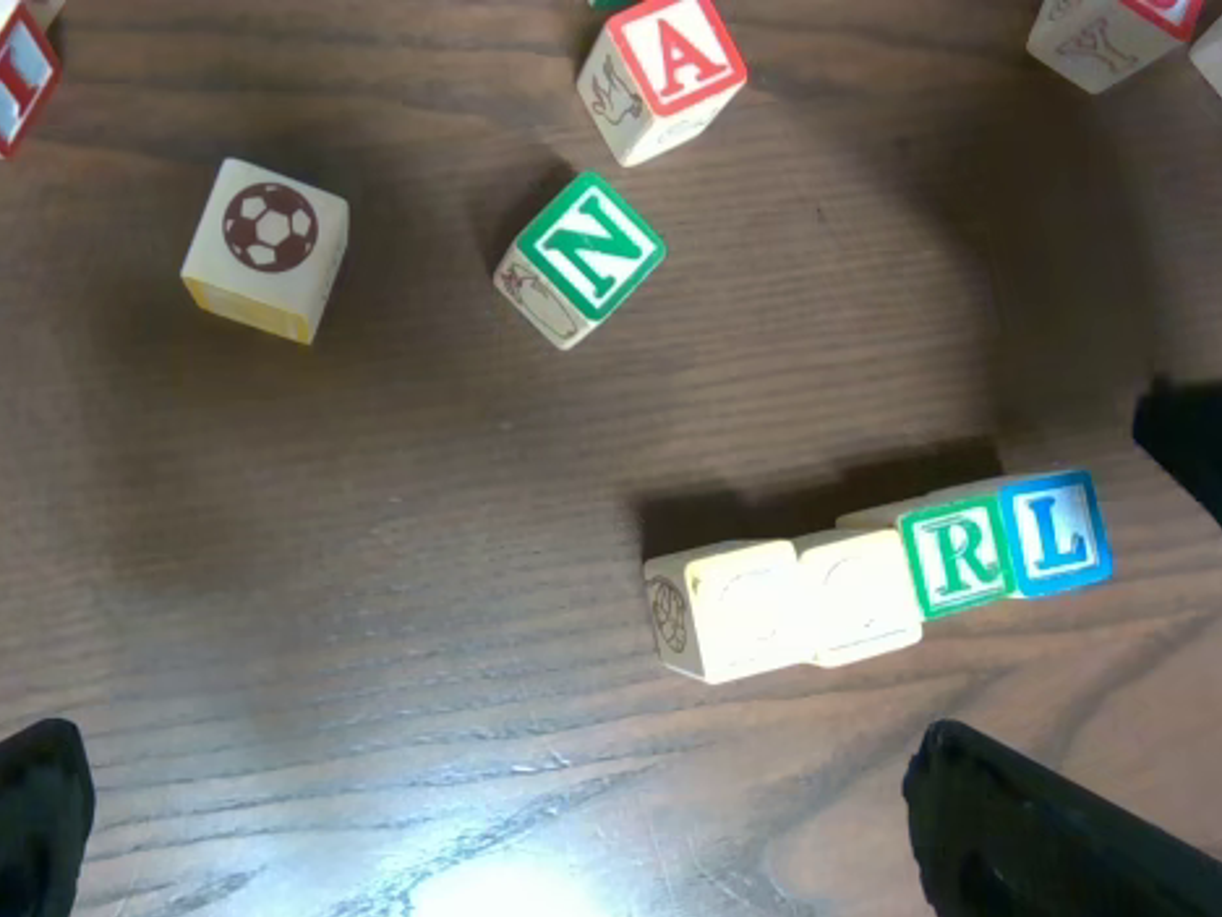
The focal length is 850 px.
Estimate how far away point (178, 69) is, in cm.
22.4
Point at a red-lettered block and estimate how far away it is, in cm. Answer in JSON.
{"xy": [1097, 40], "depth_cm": 25.6}
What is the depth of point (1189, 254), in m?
0.28
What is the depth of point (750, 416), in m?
0.24
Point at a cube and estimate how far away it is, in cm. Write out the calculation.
Position in the image: (267, 249)
Endpoints: (199, 226), (334, 276)
Span in pixels = √((334 − 199)² + (276 − 226)²) = 144 px
Physical span ≈ 3.2 cm
Depth = focal length × physical span / span in pixels = 850 × 3.2 / 144 = 18.9 cm
